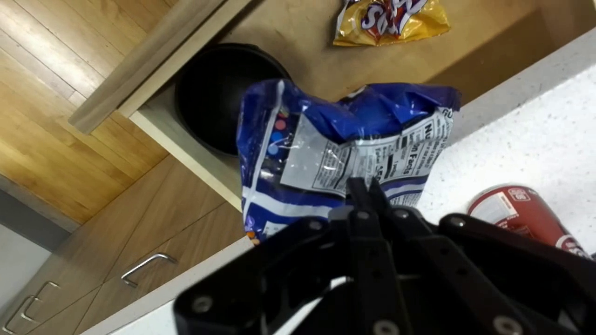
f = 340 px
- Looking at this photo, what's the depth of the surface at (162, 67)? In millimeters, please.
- It's about 277 mm away.
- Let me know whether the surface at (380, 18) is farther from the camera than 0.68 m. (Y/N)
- N
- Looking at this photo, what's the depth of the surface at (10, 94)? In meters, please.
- Somewhere near 1.15 m.
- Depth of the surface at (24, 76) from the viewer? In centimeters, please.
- Looks like 111 cm.
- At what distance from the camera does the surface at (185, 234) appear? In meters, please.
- I'd say 0.58 m.
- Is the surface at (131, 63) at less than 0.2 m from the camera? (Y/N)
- N
